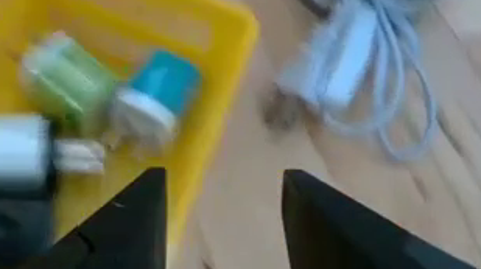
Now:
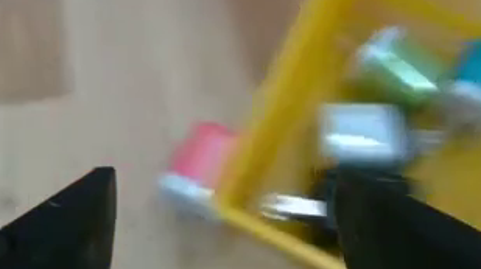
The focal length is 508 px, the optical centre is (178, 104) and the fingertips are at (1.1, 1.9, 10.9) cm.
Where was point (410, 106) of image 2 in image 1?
[63, 116]
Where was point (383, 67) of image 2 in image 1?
[45, 76]
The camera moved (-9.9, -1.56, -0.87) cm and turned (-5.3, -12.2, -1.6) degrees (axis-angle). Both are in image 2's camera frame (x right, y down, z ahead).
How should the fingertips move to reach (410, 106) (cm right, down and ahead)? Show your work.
Match in image 1: (63, 116)
Lens distortion: small
With the camera's turn undone = (63, 116) rotated by (5.3, 12.2, 1.6) degrees = (173, 67)
Disparity in x = 173 - 410 = -237 px
Pixels from centre = 173 - 178 = -5 px
Depth = (focal length · move right - pixels from centre · move ahead) / disparity = (508 · (-9.9) - (-5) · (-0.87)) / (-237) = (-5029.2 - 4.35) / (-237) = -5033.55 / (-237) = 21.2 cm
Right of the camera = (x - centre x) · depth / focal length = (410 - 178) · 21.2 / 508 = 9.7 cm
Down from the camera = (y - centre y) · depth / focal length = (106 - 104) · 21.2 / 508 = 0.1 cm
Offset = (right, down, depth) - fingertips = (9.7, 0.1, 21.2) - (1.1, 1.9, 10.9) = (8.6, -1.8, 10.3) cm
Between the fingers? no
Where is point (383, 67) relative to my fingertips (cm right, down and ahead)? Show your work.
Match in image 1: (45, 76)
Lens distortion: small
With the camera's turn undone = (45, 76) rotated by (5.3, 12.2, 1.6) degrees = (157, 28)
Disparity in x = 157 - 383 = -226 px
Pixels from centre = 157 - 178 = -21 px
Depth = (focal length · move right - pixels from centre · move ahead) / disparity = (508 · (-9.9) - (-21) · (-0.87)) / (-226) = (-5029.2 - 18.27) / (-226) = -5047.47 / (-226) = 22.3 cm
Right of the camera = (x - centre x) · depth / focal length = (383 - 178) · 22.3 / 508 = 9.0 cm
Down from the camera = (y - centre y) · depth / focal length = (67 - 104) · 22.3 / 508 = -1.6 cm
Offset = (right, down, depth) - fingertips = (9.0, -1.6, 22.3) - (1.1, 1.9, 10.9) = (7.9, -3.5, 11.4) cm
Between the fingers? no
